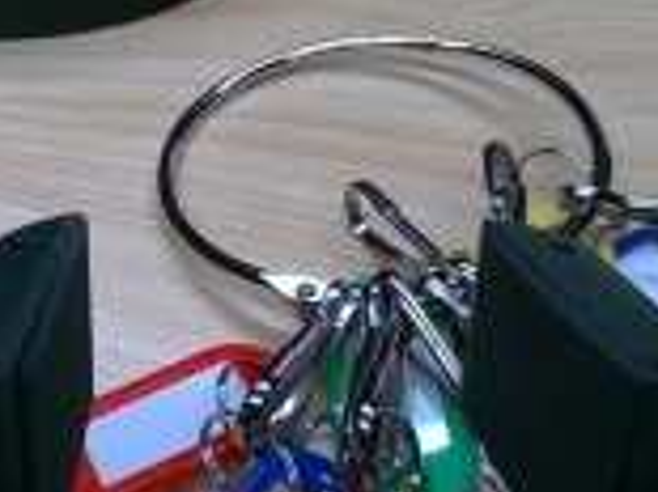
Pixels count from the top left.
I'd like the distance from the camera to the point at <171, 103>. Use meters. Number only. 0.210
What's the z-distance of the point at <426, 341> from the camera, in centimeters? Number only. 15.2
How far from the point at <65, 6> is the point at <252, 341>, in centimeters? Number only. 10.4
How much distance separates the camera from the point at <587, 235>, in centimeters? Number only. 17.2
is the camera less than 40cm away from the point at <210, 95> yes
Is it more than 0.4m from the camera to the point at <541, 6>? no
